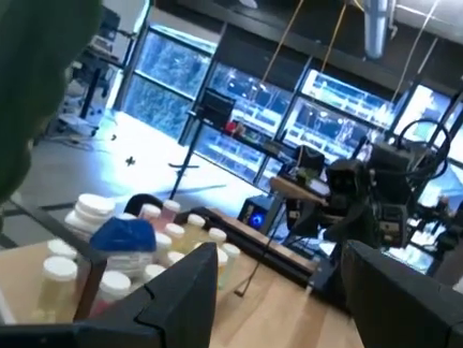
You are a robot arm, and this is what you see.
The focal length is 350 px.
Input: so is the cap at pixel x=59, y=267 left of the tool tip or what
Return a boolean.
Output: true
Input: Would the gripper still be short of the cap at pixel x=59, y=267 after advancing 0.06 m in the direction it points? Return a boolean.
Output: true
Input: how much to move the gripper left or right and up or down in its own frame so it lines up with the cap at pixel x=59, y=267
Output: 0.165 m to the left, 0.096 m down
